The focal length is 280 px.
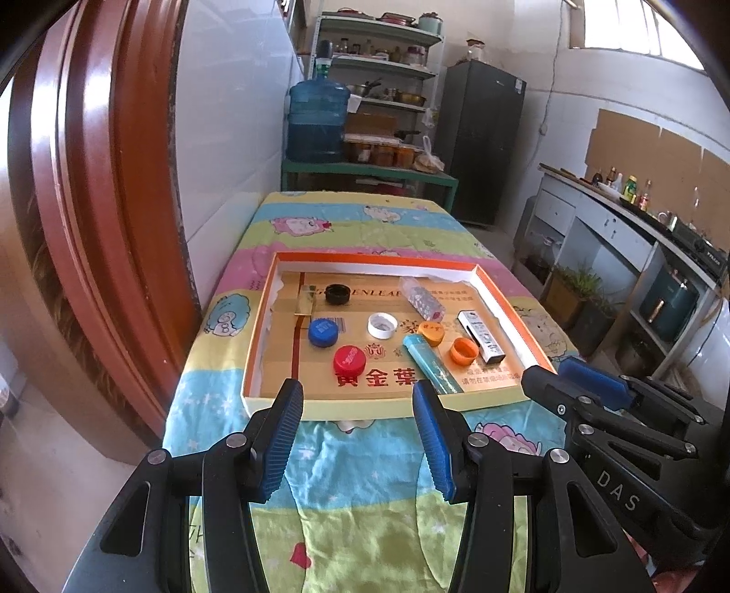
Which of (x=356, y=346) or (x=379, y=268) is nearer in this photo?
(x=356, y=346)

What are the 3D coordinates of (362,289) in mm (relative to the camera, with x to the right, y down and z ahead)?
(2, -30, 368)

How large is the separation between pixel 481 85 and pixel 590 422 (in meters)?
2.426

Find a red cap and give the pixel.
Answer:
[350,358]

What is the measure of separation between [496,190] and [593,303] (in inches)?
59.27

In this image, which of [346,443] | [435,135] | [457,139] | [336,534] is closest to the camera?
[336,534]

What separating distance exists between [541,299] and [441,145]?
1493 mm

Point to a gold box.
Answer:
(306, 299)

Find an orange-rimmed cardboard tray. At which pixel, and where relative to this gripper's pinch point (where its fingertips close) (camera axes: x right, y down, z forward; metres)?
[383, 409], offset (0.018, 0.041, 0.080)

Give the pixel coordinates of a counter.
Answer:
(629, 227)

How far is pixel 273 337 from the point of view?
27.5cm

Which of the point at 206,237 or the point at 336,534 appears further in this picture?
the point at 206,237

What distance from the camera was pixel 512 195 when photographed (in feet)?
6.956

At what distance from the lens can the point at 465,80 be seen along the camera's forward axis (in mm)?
1481

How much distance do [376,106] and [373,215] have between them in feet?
6.565

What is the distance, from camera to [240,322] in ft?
0.967

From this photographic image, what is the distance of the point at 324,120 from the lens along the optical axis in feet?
3.303

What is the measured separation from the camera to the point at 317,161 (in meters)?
1.106

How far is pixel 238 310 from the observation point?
308 millimetres

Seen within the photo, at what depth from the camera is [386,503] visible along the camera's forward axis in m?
0.167

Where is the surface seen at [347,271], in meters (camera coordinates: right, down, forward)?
(-0.018, -0.057, 0.388)

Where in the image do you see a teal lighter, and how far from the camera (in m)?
(431, 362), 0.262 m
